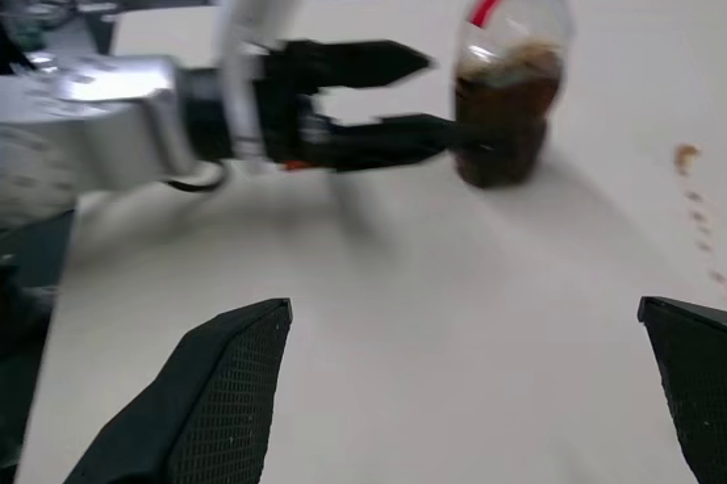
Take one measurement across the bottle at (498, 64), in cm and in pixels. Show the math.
Actual size ≈ 6.2 cm
Opposite edges: (456, 57), (564, 77)
Size in the image = √((564 - 456)² + (77 - 57)²) = 110 px
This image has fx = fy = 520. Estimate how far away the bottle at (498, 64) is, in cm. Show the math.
Depth = focal length · actual size / size in the image = 520 · 6.2 / 110 = 29.3 cm
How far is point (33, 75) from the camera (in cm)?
23.9
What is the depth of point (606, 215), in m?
0.32
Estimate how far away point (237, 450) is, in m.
0.07
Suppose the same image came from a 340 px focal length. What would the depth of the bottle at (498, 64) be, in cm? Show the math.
Depth = focal length · actual size / size in the image = 340 · 6.2 / 110 = 19.2 cm
